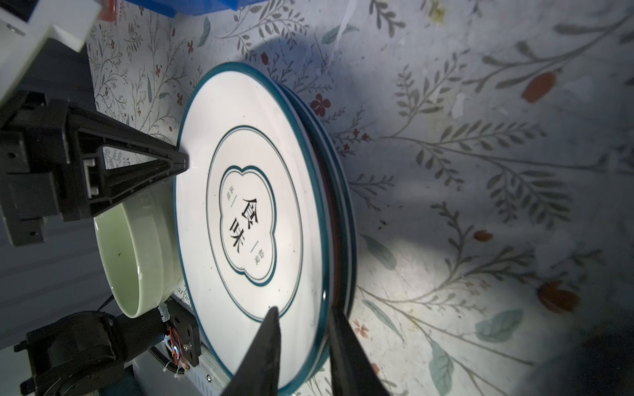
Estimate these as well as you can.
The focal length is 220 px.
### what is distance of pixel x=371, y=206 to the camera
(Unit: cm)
13.4 centimetres.

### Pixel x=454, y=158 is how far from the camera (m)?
Its depth is about 0.106 metres.

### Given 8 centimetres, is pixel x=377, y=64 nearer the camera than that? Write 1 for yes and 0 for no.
0

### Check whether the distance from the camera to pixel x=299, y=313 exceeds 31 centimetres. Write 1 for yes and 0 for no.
0

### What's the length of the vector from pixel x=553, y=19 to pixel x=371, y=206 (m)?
The distance is about 0.100 metres.

